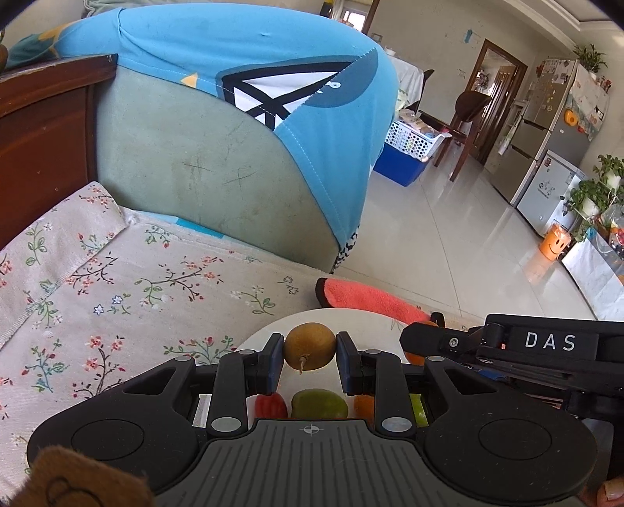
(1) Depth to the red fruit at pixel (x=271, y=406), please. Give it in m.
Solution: About 0.160 m.
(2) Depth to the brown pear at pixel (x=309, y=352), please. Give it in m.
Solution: About 0.141 m.
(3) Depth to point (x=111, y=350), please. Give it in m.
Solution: About 0.169 m.
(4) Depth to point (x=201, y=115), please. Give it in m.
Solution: About 0.234 m.
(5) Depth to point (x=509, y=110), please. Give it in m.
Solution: About 3.307 m.
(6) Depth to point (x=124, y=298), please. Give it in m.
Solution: About 0.207 m.
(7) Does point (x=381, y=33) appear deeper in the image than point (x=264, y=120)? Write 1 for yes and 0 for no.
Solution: 1
